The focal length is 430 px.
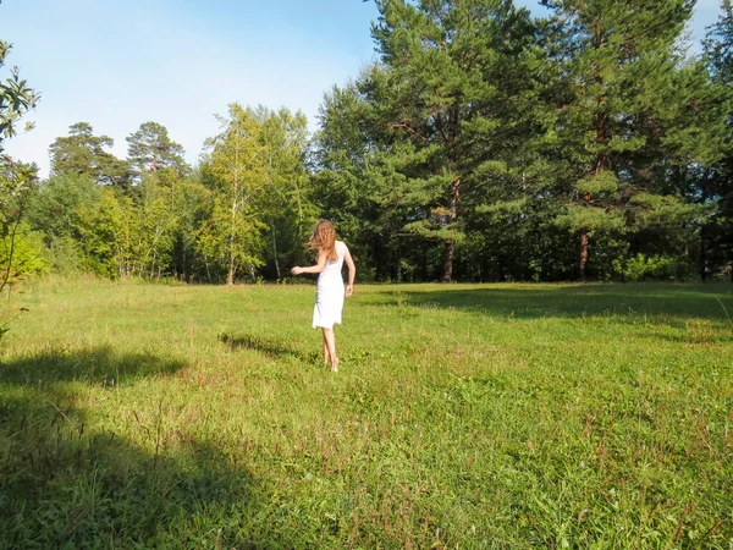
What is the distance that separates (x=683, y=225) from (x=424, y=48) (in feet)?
62.3

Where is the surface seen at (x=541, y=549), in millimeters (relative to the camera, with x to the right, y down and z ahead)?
(876, 1370, 2131)

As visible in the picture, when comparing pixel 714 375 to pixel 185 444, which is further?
pixel 714 375

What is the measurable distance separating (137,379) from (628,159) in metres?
29.0

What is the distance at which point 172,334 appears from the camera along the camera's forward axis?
7.95 m

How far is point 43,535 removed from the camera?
82.4 inches

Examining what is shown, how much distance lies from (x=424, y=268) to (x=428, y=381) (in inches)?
1387

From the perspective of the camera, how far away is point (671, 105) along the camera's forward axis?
71.2ft

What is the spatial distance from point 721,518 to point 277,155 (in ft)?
129

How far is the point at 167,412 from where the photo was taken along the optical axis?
3.80m

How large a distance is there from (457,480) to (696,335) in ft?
21.2

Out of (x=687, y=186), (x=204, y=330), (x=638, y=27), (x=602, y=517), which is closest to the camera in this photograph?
(x=602, y=517)

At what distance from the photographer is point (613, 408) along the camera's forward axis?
12.8 feet

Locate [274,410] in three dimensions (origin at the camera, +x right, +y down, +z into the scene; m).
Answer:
(-0.85, 1.25, 3.94)

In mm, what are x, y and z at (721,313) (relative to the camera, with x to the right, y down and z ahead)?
(7919, 859, 9516)

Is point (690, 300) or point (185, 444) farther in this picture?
point (690, 300)

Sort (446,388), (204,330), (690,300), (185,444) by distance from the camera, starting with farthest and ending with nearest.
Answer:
(690,300)
(204,330)
(446,388)
(185,444)

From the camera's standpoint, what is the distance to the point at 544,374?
4996 mm

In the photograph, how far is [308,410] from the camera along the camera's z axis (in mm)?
3943

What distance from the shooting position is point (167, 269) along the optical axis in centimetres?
4897

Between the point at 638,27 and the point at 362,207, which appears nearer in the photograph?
the point at 638,27

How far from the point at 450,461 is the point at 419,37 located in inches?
1128

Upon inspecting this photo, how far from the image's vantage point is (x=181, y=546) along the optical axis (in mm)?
2084
